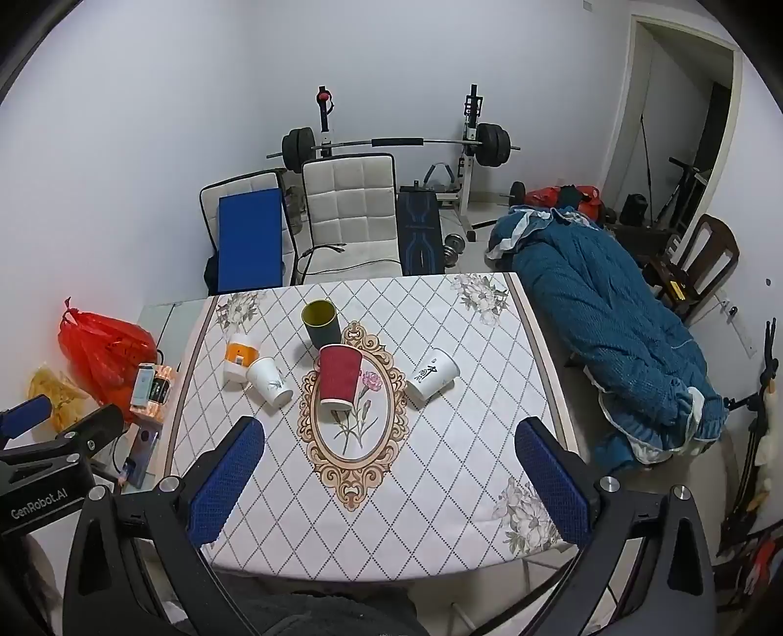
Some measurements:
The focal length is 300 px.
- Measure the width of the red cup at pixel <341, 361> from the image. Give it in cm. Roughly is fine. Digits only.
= 7
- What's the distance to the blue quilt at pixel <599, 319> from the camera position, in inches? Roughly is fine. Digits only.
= 45
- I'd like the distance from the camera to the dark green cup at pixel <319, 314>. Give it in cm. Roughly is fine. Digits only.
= 63
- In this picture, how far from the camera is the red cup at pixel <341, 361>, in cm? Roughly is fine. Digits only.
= 57
